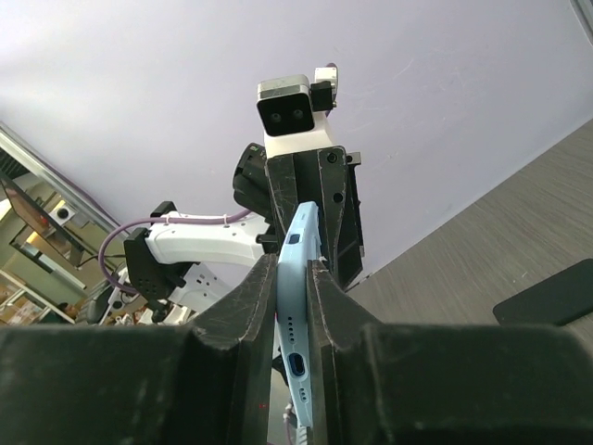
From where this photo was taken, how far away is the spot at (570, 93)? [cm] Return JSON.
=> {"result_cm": 71.7}
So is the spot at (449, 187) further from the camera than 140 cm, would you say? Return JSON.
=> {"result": false}
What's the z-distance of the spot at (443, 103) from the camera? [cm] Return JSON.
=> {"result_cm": 73.5}
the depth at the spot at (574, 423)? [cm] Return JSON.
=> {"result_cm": 2.9}
